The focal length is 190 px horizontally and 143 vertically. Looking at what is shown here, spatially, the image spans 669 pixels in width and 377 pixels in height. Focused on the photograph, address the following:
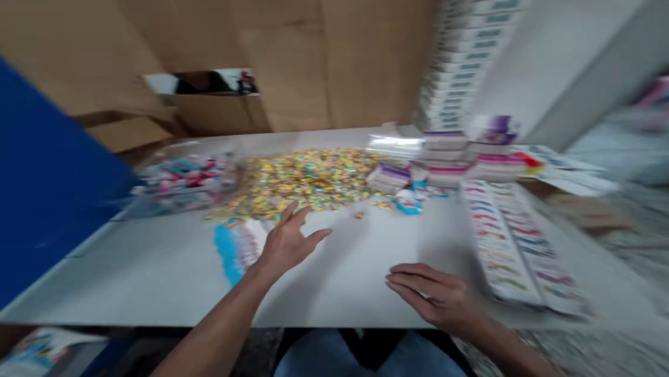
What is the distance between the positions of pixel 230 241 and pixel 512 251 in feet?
2.000

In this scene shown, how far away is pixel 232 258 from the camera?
1.406 feet

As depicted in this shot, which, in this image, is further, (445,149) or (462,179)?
(445,149)

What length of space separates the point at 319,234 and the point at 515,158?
2.031 feet

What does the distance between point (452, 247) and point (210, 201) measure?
2.332 ft

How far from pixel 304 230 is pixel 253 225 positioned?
140 millimetres

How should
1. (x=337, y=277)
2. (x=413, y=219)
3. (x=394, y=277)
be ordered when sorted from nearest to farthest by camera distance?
(x=394, y=277) < (x=337, y=277) < (x=413, y=219)

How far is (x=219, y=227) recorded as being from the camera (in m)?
0.508

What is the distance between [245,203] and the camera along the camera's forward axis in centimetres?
59.2

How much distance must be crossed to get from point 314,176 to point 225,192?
0.323m

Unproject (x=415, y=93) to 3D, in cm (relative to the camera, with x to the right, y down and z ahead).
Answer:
(41.9, -65.6, 102.0)

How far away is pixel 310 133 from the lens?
0.916m

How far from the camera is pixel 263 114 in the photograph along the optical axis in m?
1.217

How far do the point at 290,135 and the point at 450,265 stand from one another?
2.829 ft

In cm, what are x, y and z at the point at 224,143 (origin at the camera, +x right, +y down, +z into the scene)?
(-46.9, -25.1, 81.2)

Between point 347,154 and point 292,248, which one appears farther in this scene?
point 347,154

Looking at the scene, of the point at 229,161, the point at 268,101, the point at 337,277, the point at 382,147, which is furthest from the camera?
the point at 268,101

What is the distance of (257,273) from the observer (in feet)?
0.902

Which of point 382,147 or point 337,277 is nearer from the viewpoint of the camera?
point 337,277

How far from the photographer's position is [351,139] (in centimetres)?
90.9

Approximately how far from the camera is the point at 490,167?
540 mm

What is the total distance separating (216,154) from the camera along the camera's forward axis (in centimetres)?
76.8

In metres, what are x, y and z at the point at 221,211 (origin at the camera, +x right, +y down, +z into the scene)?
(-0.353, 0.094, 0.588)
